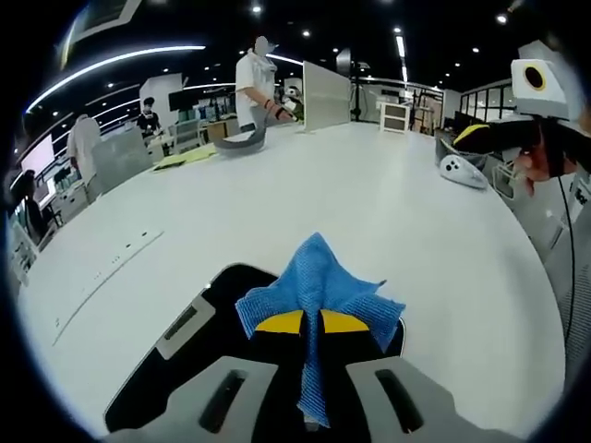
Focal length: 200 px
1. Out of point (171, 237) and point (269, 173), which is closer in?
Point (171, 237).
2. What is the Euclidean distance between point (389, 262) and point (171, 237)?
About 26 cm.
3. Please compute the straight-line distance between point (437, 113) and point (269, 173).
About 640 cm.
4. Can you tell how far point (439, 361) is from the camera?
About 9 cm.
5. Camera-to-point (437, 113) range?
About 412 cm.
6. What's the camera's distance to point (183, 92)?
About 247 cm.
